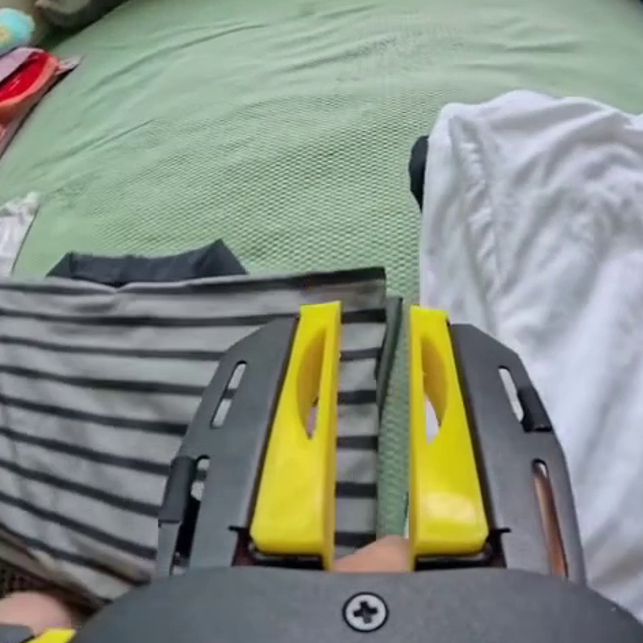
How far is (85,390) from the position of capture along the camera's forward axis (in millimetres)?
324

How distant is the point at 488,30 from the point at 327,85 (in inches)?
13.71

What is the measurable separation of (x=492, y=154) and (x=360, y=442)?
0.701 ft

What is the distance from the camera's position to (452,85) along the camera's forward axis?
0.44 metres

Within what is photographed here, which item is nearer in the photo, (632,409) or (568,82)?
(632,409)

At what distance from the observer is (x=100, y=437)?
302 mm

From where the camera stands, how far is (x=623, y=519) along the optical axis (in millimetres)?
115

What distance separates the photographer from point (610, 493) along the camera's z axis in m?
0.12

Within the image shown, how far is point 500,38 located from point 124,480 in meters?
0.81

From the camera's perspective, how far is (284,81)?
0.50m

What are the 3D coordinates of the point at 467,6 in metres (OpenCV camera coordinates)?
(0.277, -0.658, 0.591)

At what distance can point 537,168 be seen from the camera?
7.04 inches

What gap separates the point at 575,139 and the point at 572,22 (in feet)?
2.37

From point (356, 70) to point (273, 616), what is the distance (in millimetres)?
615

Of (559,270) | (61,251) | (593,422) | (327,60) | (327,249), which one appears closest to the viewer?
(593,422)

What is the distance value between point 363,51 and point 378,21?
0.475ft

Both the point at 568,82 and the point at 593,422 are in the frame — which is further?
the point at 568,82

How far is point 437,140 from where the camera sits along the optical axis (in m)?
0.22

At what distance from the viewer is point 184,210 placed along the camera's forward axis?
0.41m

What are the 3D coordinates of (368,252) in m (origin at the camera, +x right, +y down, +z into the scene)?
(0.042, -0.063, 0.341)

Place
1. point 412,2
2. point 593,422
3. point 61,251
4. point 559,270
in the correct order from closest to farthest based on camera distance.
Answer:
point 593,422 → point 559,270 → point 61,251 → point 412,2

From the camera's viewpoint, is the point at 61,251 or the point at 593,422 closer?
the point at 593,422

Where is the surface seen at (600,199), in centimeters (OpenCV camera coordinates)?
(15.5, -7.1, 17.1)
